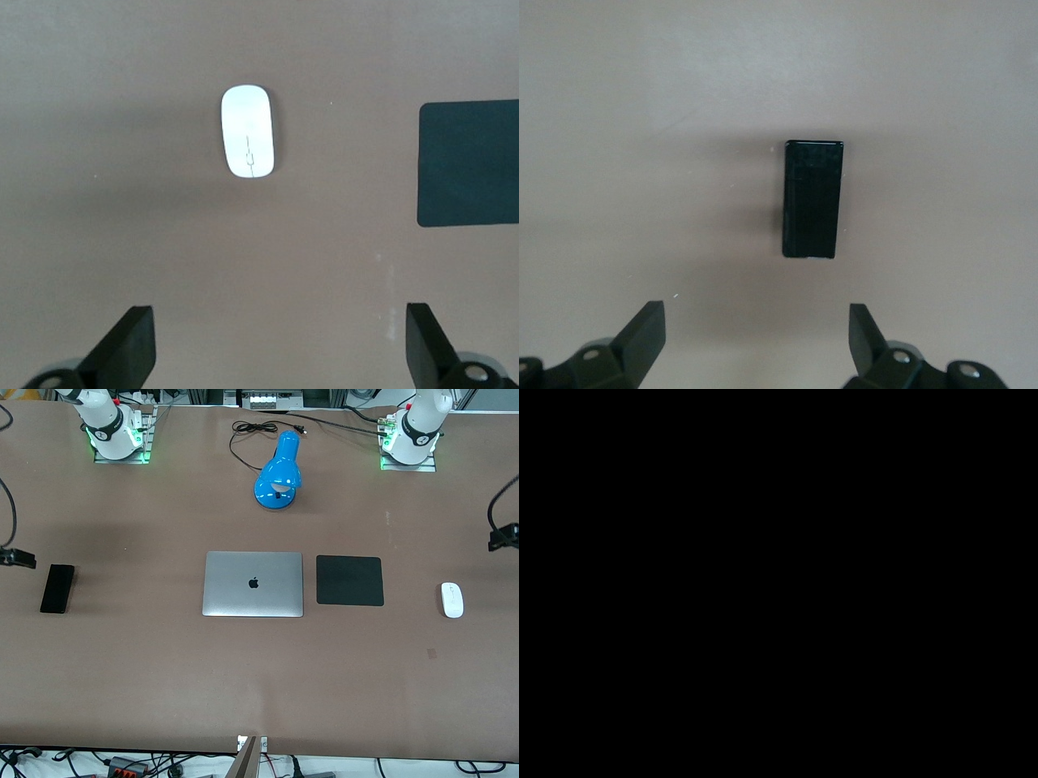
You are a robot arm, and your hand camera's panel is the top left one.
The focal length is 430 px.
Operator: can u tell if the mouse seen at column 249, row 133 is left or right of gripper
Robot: left
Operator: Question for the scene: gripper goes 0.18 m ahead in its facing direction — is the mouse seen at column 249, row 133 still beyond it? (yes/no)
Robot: Yes
